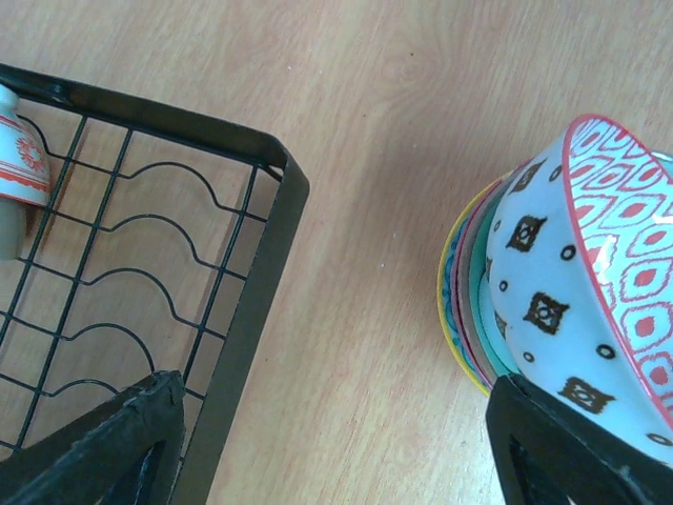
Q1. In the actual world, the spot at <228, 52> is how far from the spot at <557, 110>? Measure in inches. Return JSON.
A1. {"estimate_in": 8.6}

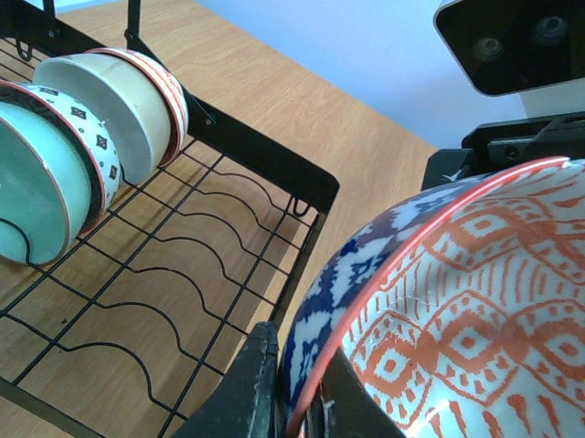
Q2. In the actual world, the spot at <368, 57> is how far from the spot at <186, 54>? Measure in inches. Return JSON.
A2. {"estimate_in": 12.6}

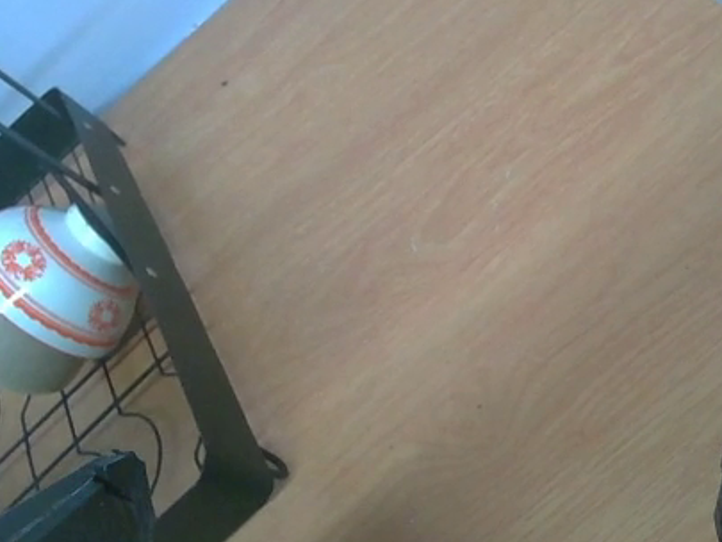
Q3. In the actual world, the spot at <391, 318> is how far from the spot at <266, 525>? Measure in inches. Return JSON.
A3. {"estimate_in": 4.9}

